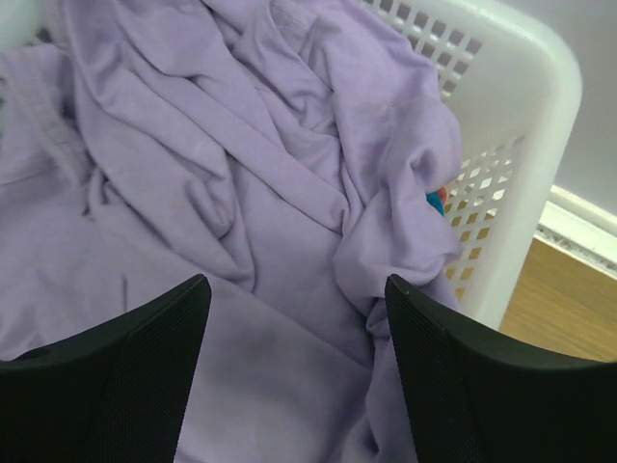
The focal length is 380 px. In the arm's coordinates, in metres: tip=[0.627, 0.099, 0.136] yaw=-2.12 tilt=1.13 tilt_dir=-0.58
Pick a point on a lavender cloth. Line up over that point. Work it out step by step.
Lavender cloth: at (260, 145)
Spot straight below the gripper: (295, 285)
Offset right in the image ≈ -0.019 m
Offset up in the image ≈ 0.071 m
Image right, in the arm's axes = (cos(yaw), sin(yaw)) = (cos(-2.12), sin(-2.12)) = (-0.522, -0.853)
Image up, in the arm's axes = (-sin(yaw), cos(yaw)) = (0.853, -0.522)
Move = offset right · image right + offset up · image up = -0.019 · (-0.522, -0.853) + 0.071 · (0.853, -0.522) = (0.070, -0.021) m
Target = tip + move = (0.627, 0.099) + (0.070, -0.021) = (0.697, 0.078) m
Distance to move = √(0.070² + (-0.021)²) = 0.073 m
Already lined up (within 0.02 m)? 0.073 ≥ 0.02, so no
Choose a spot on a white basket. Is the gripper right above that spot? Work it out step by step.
White basket: at (508, 74)
Spot straight below the gripper: (295, 285)
Offset right in the image ≈ 0.109 m
Offset up in the image ≈ 0.107 m
Image right, in the arm's axes = (cos(yaw), sin(yaw)) = (cos(-2.12), sin(-2.12)) = (-0.522, -0.853)
Image up, in the arm's axes = (-sin(yaw), cos(yaw)) = (0.853, -0.522)
Move = offset right · image right + offset up · image up = 0.109 · (-0.522, -0.853) + 0.107 · (0.853, -0.522) = (0.034, -0.149) m
Target = tip + move = (0.627, 0.099) + (0.034, -0.149) = (0.661, -0.050) m
Distance to move = √(0.034² + (-0.149)²) = 0.153 m
Lined up (within 0.02 m)? 0.153 ≥ 0.02, so no
